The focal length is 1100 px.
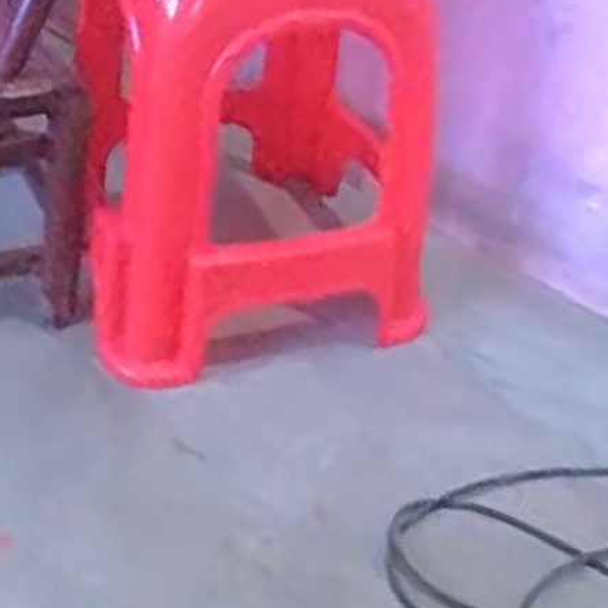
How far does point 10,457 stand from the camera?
3.657ft

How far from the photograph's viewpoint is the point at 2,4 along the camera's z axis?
1.21 meters

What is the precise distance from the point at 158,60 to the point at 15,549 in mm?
470

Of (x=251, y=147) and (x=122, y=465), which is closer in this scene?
(x=122, y=465)

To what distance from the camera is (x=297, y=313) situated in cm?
127.3

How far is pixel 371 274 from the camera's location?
1205 mm

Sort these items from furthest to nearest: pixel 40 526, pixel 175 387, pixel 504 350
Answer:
pixel 504 350 > pixel 175 387 > pixel 40 526

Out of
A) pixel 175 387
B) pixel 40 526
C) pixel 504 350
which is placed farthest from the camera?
pixel 504 350

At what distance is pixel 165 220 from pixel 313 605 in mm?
398

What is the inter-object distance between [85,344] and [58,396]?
2.44 inches

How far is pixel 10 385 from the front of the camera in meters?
1.19

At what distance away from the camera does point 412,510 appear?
1096 millimetres

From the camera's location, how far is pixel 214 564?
1.02 m

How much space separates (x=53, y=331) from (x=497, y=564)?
52.0 cm

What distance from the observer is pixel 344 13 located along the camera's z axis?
1081 mm

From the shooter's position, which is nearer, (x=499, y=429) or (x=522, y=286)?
(x=499, y=429)

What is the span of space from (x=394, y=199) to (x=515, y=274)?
247 millimetres

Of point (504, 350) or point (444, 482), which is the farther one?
point (504, 350)

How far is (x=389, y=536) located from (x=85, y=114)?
509mm

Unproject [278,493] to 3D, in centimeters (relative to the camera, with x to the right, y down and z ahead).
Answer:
(-2.6, 18.6, 109.6)

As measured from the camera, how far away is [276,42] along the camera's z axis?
1.23m

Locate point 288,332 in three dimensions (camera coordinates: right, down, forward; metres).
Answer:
(-0.019, 0.033, 1.288)

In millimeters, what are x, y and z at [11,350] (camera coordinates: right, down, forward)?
(-325, 52, 1210)
